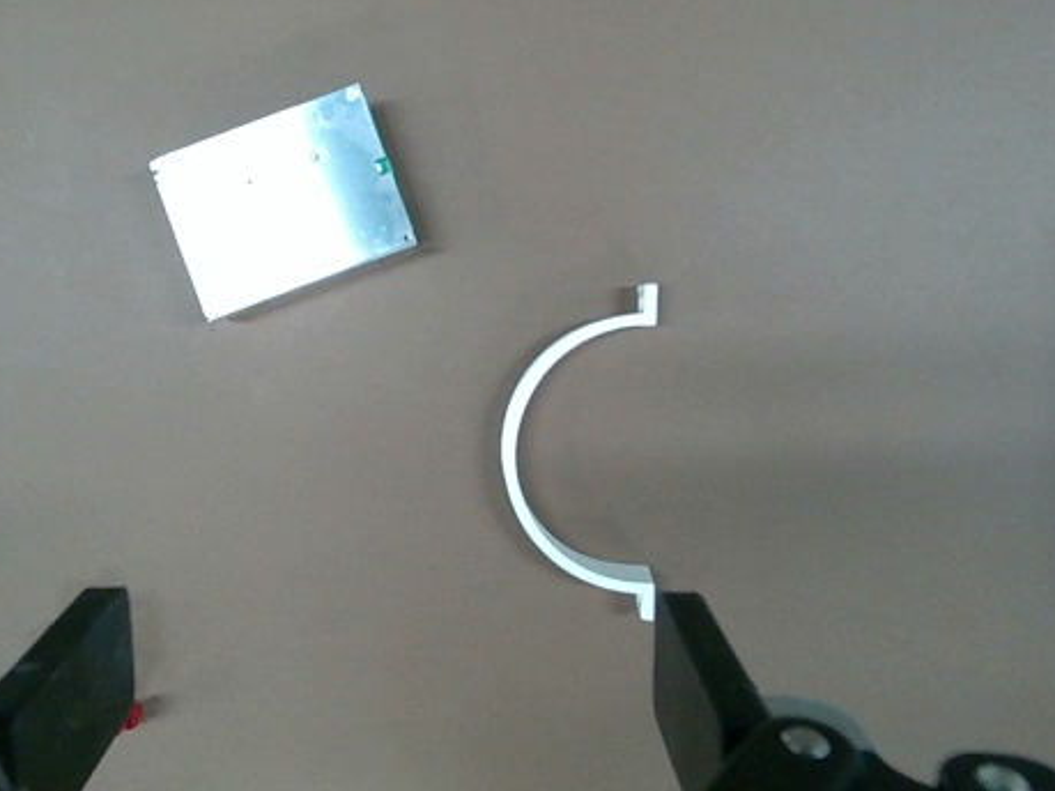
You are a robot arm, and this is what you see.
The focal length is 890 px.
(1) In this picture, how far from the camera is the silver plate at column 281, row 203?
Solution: It's about 51.2 centimeters away.
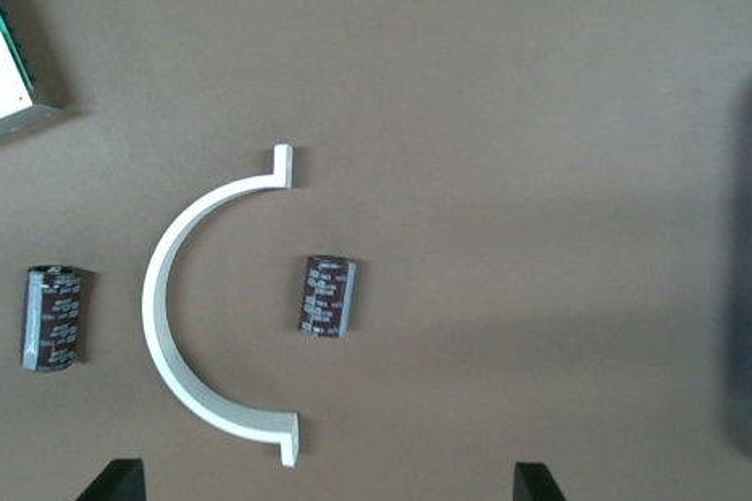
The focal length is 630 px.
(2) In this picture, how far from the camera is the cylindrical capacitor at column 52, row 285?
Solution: It's about 37.3 centimeters away.
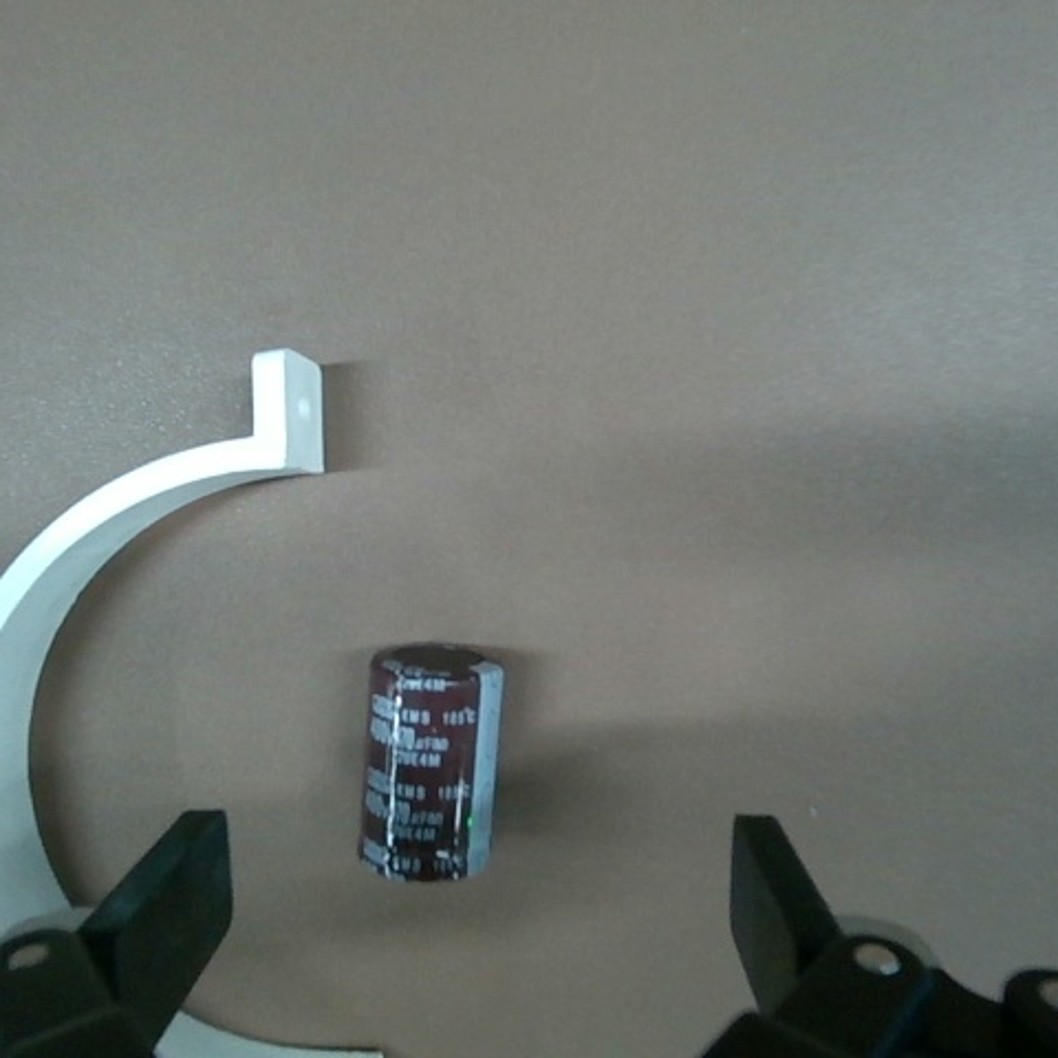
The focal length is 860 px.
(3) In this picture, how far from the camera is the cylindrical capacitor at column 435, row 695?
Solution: It's about 17.9 centimeters away.
